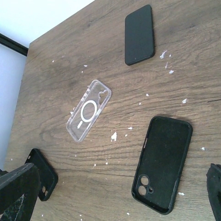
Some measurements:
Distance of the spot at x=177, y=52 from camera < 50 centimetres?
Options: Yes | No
Yes
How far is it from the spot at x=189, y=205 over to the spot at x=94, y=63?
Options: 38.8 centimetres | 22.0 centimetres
38.8 centimetres
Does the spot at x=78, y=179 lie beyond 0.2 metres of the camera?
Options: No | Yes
Yes
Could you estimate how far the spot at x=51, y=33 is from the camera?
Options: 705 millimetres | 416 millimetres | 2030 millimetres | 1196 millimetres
705 millimetres
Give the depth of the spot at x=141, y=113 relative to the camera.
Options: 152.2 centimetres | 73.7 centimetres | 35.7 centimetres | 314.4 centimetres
35.7 centimetres
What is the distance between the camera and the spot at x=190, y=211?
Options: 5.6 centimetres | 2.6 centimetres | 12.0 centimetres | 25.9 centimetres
25.9 centimetres
